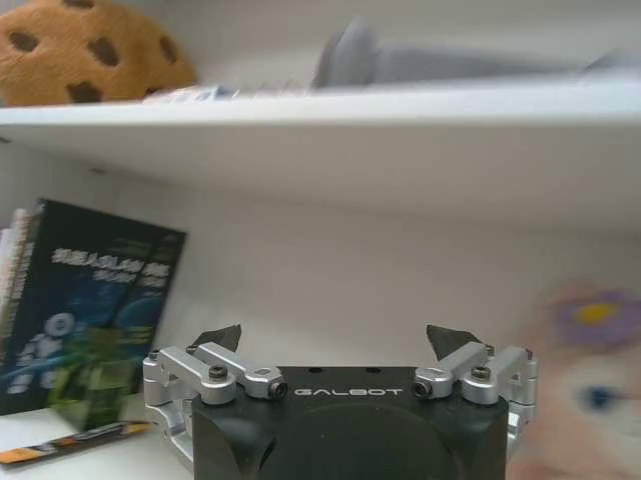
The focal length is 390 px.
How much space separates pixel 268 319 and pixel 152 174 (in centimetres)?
26.0

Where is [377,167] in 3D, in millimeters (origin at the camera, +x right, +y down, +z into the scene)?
(45, -55, 284)

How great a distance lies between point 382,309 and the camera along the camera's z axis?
0.431 meters

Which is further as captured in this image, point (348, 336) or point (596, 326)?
point (348, 336)

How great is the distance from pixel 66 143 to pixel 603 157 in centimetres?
51.7

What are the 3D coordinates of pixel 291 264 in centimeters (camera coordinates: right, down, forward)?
(-2.9, 2.7, 49.7)

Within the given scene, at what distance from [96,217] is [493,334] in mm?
481

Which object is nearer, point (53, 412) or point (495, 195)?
point (495, 195)

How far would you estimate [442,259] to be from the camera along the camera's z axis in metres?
0.408

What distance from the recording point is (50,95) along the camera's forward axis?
0.474 meters

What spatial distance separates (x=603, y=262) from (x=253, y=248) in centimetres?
38.6

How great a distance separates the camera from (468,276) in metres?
0.393

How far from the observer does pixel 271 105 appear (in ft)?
0.800

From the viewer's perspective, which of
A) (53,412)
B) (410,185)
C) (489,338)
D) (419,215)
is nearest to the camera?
(410,185)

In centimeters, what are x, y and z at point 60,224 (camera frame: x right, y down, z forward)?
(-30.7, -2.3, 46.9)

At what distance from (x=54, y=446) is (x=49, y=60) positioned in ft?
1.452

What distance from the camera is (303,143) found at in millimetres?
266

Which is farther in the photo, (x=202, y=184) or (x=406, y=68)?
(x=202, y=184)

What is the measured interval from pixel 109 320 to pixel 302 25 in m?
0.477

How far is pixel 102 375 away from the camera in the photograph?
452 millimetres

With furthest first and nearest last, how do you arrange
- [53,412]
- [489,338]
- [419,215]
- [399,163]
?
1. [53,412]
2. [419,215]
3. [489,338]
4. [399,163]

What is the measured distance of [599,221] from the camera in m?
0.290

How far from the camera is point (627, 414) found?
0.232m
